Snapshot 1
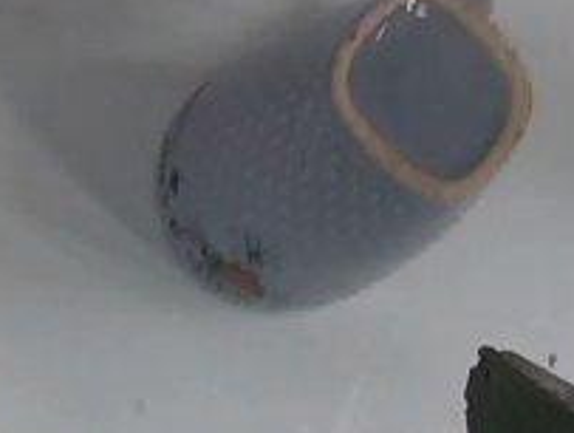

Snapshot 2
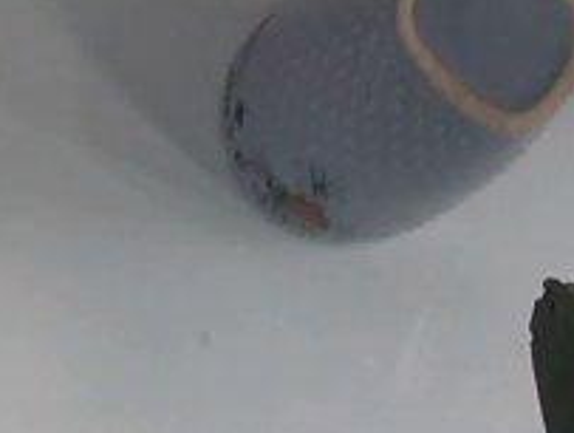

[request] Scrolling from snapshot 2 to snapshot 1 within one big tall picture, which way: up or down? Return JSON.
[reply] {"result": "up"}
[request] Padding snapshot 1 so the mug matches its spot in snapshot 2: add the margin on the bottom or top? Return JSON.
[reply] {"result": "bottom"}
